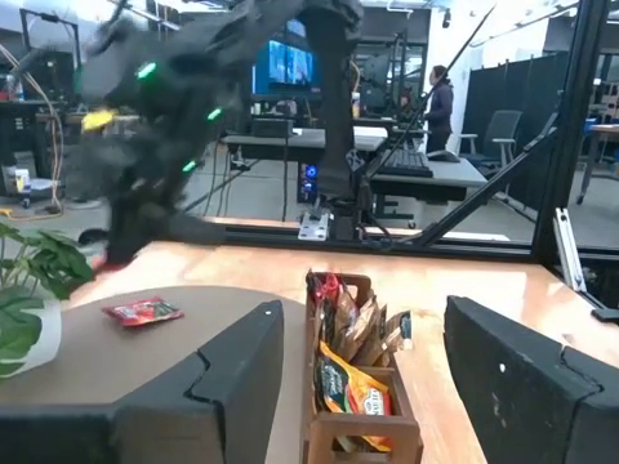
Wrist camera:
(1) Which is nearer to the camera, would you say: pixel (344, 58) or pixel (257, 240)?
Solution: pixel (344, 58)
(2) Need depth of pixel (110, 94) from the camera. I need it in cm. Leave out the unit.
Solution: 34.5
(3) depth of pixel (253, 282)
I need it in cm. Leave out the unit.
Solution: 61.8
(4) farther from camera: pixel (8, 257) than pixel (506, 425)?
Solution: Yep.
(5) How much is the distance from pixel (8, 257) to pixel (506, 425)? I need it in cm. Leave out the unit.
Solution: 43.5
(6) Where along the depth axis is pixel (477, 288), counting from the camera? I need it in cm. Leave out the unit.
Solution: 62.5
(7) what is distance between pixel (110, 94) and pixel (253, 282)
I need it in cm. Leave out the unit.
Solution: 34.0
